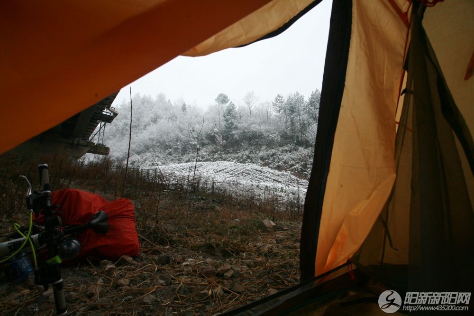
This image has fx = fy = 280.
Input: Do you know how wide the water bottle seen at 22,266 is?
Output: Approx. 7.3 cm.
